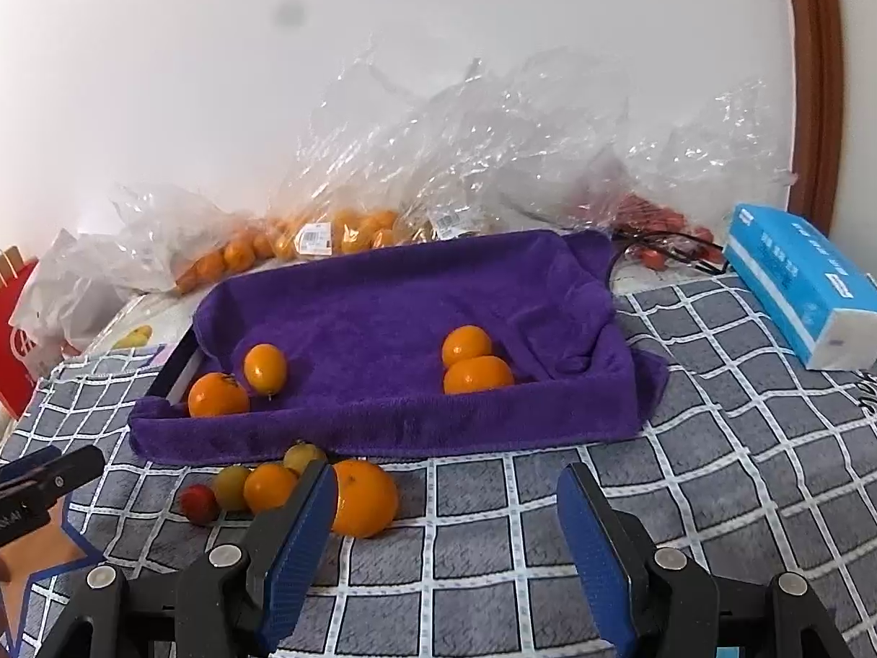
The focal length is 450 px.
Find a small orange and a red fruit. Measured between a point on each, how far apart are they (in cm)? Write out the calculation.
Small orange: at (476, 374), depth ≈ 24.2 cm
Red fruit: at (200, 508), depth ≈ 21.6 cm
Gap across the image ≈ 17.5 cm
Depth gap = 24.2 − 21.6 = 2.6 cm
Straight-line distance = √(gap across the image² + depth gap²) = √(17.5² + 2.6²) = 17.7 cm
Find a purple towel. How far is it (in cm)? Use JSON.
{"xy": [360, 325], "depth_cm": 35.9}
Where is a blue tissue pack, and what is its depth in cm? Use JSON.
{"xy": [797, 286], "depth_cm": 23.9}
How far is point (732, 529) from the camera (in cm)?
16.8
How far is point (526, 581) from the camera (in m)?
0.176
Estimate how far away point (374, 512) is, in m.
0.201
